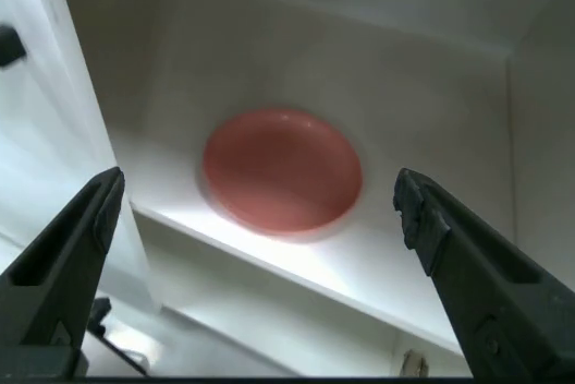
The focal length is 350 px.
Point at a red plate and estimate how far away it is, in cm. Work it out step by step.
Location: (284, 169)
Opposite edges: (202, 172), (362, 172)
Apparent size = 362 - 202 = 160 px
Physical size ≈ 15.8 cm
Depth = focal length · physical size / apparent size = 350 · 15.8 / 160 = 34.6 cm
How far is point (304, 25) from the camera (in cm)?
52.3
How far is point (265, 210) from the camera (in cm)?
33.0
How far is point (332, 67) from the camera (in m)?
0.471
